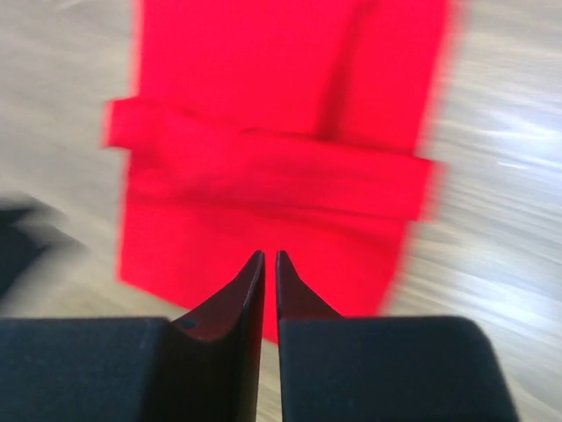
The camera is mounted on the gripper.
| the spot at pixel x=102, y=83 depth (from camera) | 0.300 meters |
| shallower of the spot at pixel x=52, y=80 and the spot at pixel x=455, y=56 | the spot at pixel x=455, y=56 |
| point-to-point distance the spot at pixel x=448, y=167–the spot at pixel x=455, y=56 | 0.063 meters |
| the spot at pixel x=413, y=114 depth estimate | 0.206 meters |
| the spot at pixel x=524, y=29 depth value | 0.179 meters |
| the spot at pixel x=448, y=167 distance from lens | 0.207 meters |
